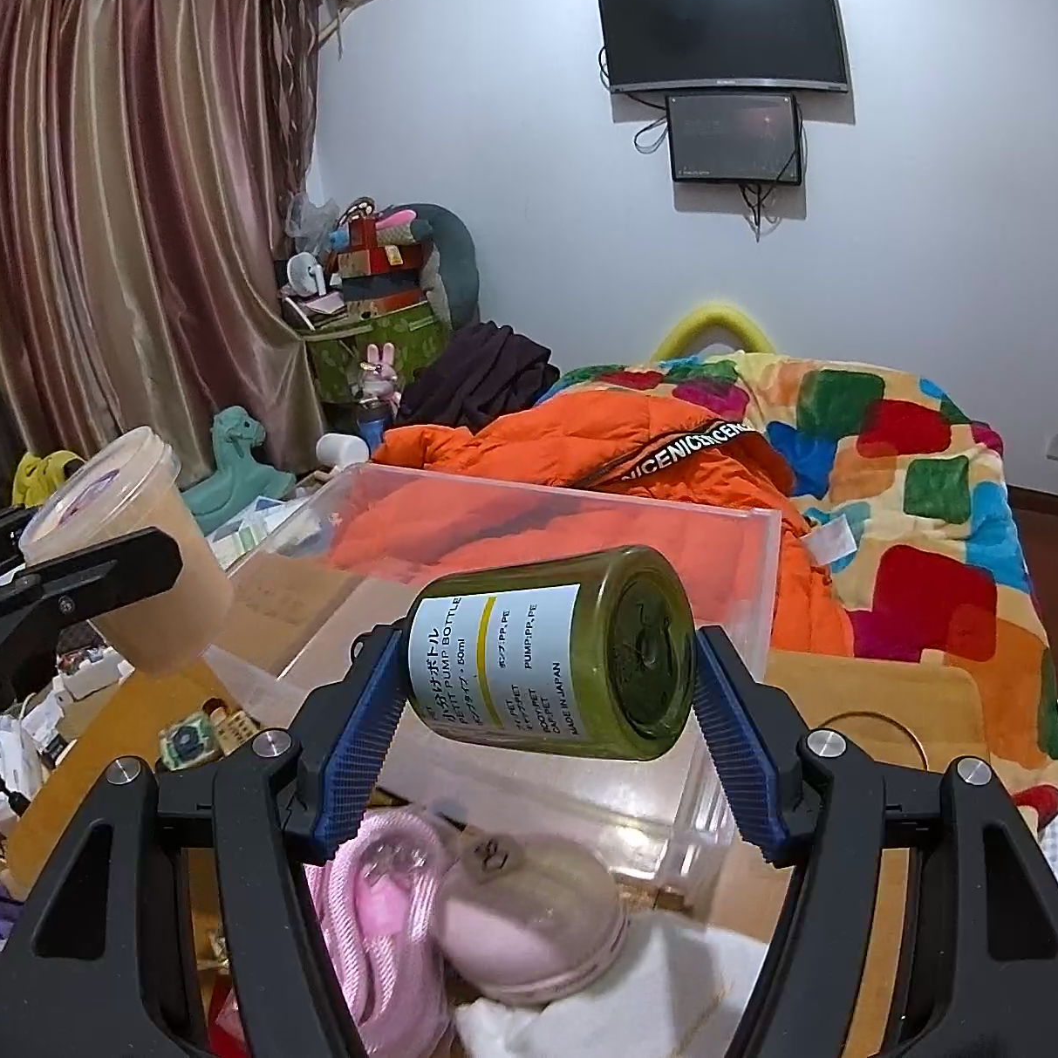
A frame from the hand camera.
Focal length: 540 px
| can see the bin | Y |
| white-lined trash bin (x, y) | No white-lined trash bin in view |
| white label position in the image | <554, 658> |
